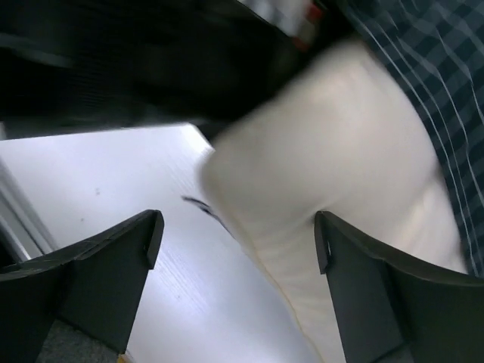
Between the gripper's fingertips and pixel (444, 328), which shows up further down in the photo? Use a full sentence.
In the photo, pixel (444, 328) appears further down.
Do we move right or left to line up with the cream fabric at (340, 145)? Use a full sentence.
The cream fabric at (340, 145) is positioned to the gripper's right.
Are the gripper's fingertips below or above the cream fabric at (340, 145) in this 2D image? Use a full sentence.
The gripper's fingertips appear below the cream fabric at (340, 145) in the 2D image.
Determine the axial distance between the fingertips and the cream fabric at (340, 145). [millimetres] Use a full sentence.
Looking down the gripper's axis, the fingertips are behind the cream fabric at (340, 145) by 25 mm.
